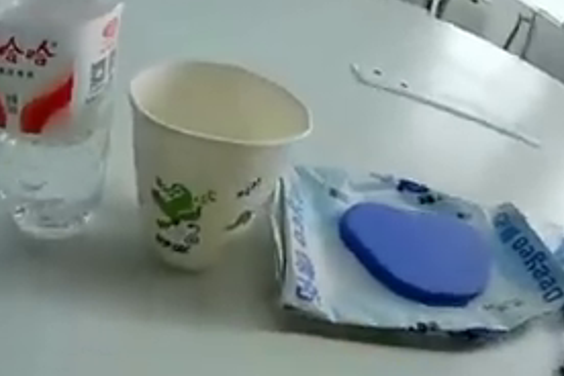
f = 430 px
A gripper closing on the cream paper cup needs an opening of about 0.060 metres.
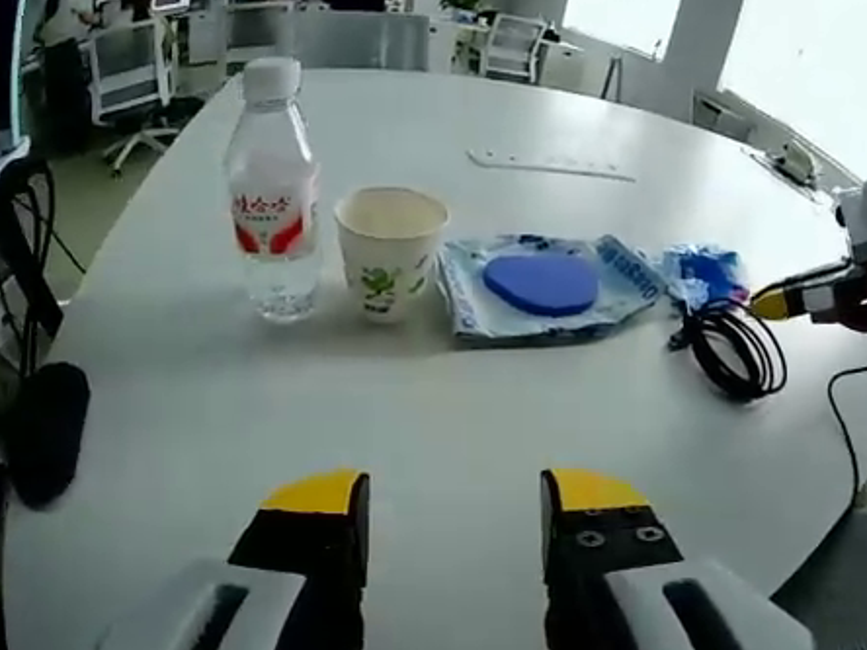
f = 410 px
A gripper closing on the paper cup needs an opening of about 0.060 metres.
